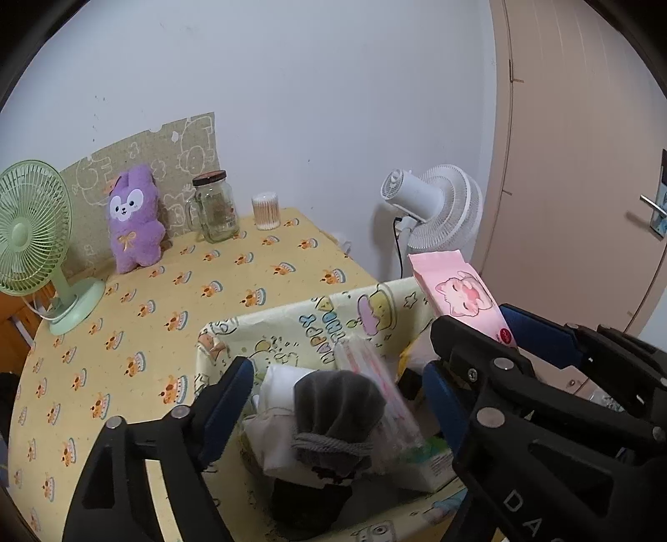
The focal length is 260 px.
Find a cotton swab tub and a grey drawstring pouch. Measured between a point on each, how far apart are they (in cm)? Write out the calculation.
Cotton swab tub: pixel (266, 211), depth ≈ 50.3 cm
Grey drawstring pouch: pixel (338, 400), depth ≈ 11.9 cm
Difference across the image ≈ 26.6 cm
Depth difference = 50.3 - 11.9 = 38.4 cm
Total distance = √(difference across the image² + depth difference²) = √(26.6² + 38.4²) = 46.7 cm
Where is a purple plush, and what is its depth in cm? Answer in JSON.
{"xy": [134, 217], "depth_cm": 37.8}
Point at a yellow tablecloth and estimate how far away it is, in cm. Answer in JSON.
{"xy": [167, 292], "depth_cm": 35.6}
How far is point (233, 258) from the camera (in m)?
0.43
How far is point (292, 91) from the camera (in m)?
0.47
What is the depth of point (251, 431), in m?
0.13
